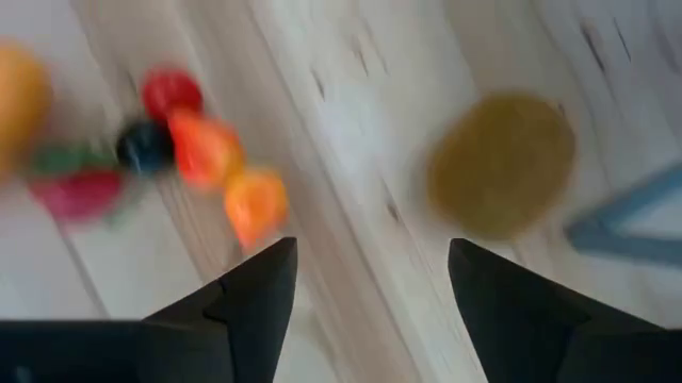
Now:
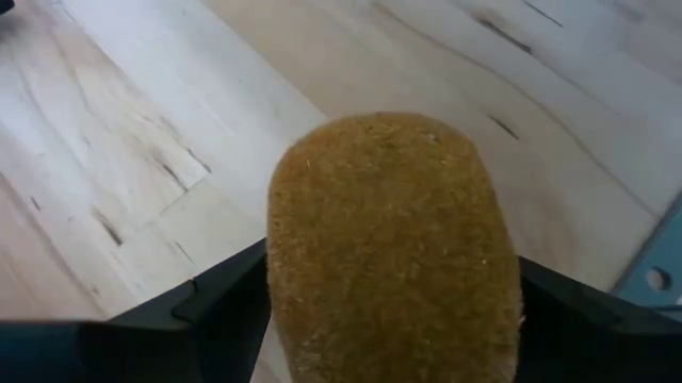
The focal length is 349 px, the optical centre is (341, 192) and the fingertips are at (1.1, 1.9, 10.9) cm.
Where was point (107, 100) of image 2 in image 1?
out of view
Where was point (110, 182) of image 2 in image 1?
[322, 50]
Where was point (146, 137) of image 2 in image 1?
[350, 27]
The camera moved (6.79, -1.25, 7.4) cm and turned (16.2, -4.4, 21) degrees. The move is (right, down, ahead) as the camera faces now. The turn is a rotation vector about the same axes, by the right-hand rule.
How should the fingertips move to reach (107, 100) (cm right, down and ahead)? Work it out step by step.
Same point in image 1: out of view, so can't triangulate
Depth by eye ≈ 12.9 cm
Right of the camera ≈ -8.8 cm
Down from the camera ≈ -3.5 cm
Offset = (right, down, depth) - fingertips = (-8.8, -3.5, 12.9) - (1.1, 1.9, 10.9) = (-9.9, -5.4, 2.0) cm
Is that point where the fingertips would close? no
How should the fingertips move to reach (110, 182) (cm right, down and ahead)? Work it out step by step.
Same point in image 1: (322, 50)
Lens distortion: small
Corrected for the turn = (322, 50) rotated by (-16.2, 4.4, -21) degrees = (320, 164)
Disparity in x = 320 - 110 = 210 px
Pixels from centre = 320 - 341 = -21 px
Depth = (focal length · move right - pixels from centre · move ahead) / disparity = (349 · 6.79 - (-21) · 7.4) / 210 = (2369.71 - (-155.4)) / 210 = 2525.11 / 210 = 12.0 cm
Right of the camera ≈ -8.1 cm
Down from the camera ≈ -0.4 cm
Offset = (right, down, depth) - fingertips = (-8.1, -0.4, 12.0) - (1.1, 1.9, 10.9) = (-9.2, -2.3, 1.1) cm
Is that point where the fingertips would close? no
